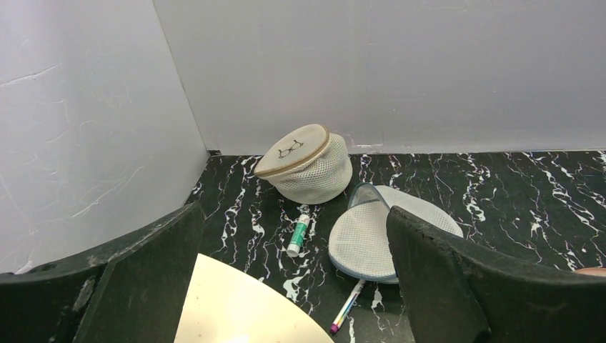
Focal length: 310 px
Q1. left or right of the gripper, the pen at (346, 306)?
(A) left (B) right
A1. (B) right

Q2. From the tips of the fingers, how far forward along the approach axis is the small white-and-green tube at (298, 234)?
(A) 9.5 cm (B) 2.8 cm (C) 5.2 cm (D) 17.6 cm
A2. (D) 17.6 cm

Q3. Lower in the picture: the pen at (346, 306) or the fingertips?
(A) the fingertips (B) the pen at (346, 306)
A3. (B) the pen at (346, 306)

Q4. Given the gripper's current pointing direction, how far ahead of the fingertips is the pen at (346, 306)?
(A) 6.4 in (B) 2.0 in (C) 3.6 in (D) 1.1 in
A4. (B) 2.0 in

